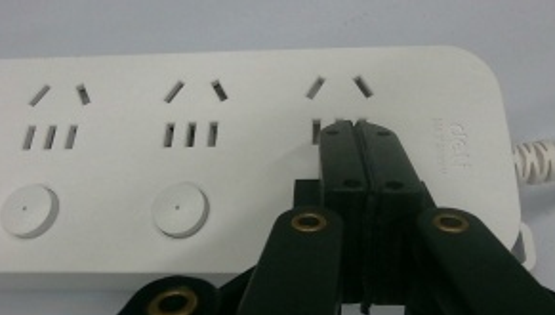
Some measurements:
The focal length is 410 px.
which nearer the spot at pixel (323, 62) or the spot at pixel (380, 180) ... The spot at pixel (380, 180)
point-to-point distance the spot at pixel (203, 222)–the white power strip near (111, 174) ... 3.1 cm
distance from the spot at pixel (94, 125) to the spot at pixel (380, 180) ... 9.0 cm
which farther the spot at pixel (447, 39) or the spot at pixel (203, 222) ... The spot at pixel (447, 39)
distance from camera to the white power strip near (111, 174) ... 12.1 cm
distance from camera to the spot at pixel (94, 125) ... 12.8 cm
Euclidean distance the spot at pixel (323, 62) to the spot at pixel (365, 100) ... 1.8 cm
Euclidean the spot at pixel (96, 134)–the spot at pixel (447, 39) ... 13.0 cm
